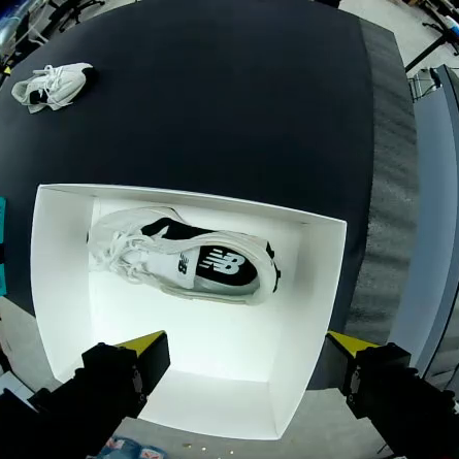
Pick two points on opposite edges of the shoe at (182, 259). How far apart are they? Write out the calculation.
Actual size ≈ 8.7 cm
Edges: (172, 294), (193, 226)
Apparent size = √((193 - 172)² + (294 - 226)²) = 71 px
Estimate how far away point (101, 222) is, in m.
0.274
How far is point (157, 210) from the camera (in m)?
0.295
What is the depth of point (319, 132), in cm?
31.2
